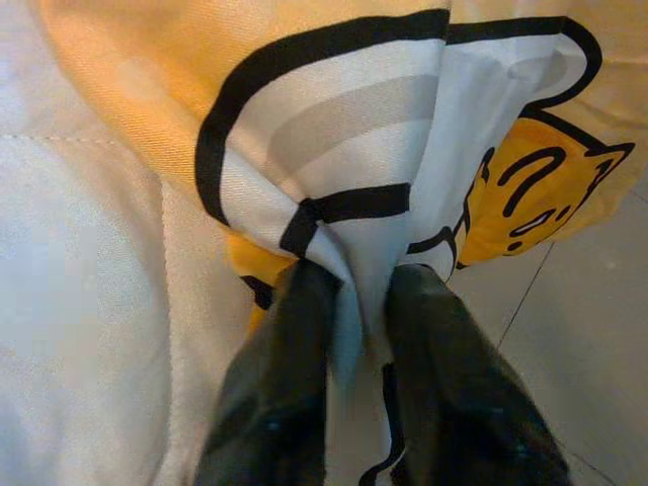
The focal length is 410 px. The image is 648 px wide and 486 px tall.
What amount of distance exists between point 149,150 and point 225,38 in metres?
0.026

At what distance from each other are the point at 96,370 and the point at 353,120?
0.254 ft

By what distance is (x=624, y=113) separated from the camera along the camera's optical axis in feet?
0.714

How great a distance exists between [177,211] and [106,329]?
0.103ft

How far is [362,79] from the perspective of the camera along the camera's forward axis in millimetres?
74

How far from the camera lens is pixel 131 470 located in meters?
0.093

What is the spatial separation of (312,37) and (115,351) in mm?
79

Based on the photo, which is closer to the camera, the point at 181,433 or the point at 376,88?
the point at 376,88

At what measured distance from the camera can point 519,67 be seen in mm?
124

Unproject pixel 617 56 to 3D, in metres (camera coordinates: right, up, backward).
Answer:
(0.136, 0.089, -0.191)

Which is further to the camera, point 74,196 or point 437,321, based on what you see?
point 74,196

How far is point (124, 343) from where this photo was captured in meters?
0.095

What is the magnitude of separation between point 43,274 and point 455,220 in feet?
0.366

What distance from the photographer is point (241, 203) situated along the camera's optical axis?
80 mm

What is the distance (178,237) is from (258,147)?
0.116 ft

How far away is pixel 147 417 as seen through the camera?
0.096m

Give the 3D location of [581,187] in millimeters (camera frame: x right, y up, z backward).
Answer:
(166, 38, -267)

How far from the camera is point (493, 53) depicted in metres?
0.115

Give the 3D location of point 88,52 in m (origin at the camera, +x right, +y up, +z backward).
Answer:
(-0.046, 0.038, -0.079)

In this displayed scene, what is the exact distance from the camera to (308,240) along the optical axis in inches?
3.20
